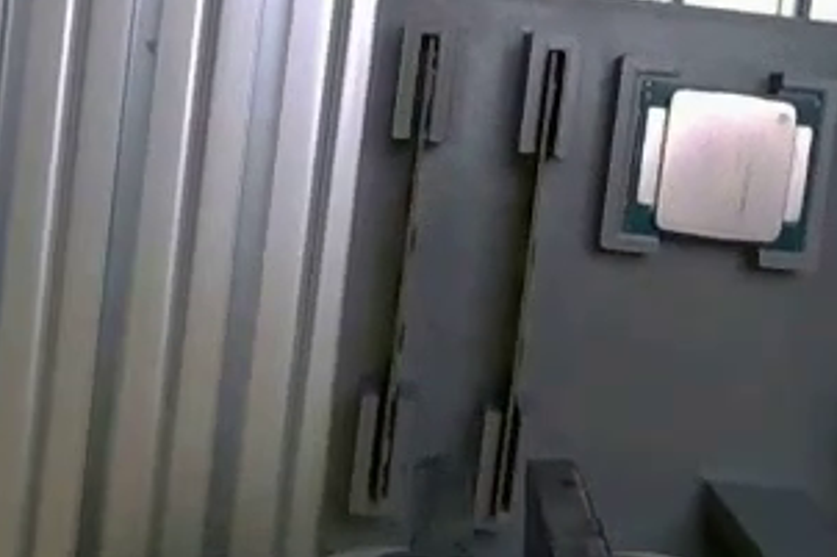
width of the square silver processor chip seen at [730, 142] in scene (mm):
38
